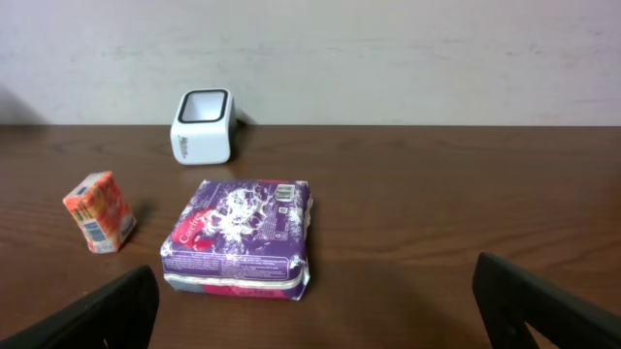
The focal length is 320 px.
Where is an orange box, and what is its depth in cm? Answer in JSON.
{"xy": [95, 204], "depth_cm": 30.6}
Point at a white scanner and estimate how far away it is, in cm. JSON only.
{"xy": [204, 122], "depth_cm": 46.5}
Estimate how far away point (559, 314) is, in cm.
6.5
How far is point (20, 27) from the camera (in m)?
0.56
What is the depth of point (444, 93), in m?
0.55
